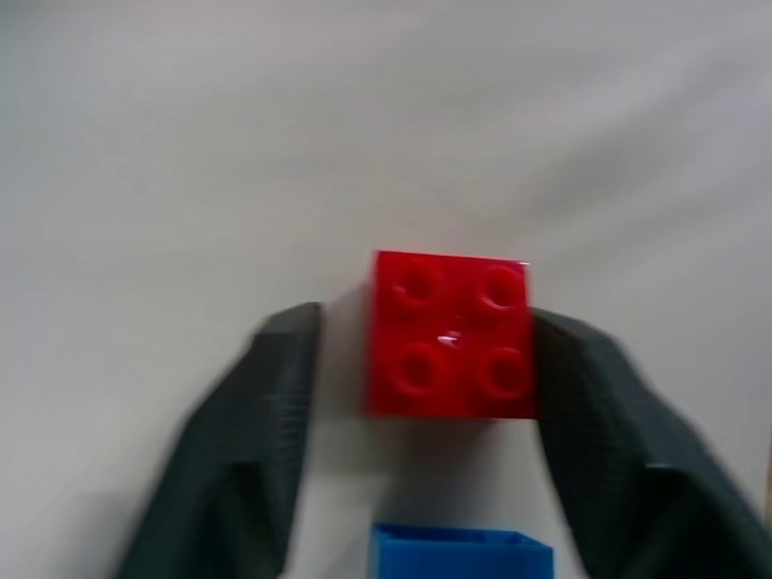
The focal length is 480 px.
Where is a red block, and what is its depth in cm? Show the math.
Pixel: (451, 335)
Edges: (369, 333), (533, 338)
Size in the image = √((533 − 369)² + (338 − 333)²) = 164 px
Real size ≈ 3.2 cm
Depth = focal length × real size / size in the image = 480 × 3.2 / 164 = 9.4 cm
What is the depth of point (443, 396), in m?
0.088
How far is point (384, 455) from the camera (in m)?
0.099
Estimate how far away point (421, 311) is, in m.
0.093
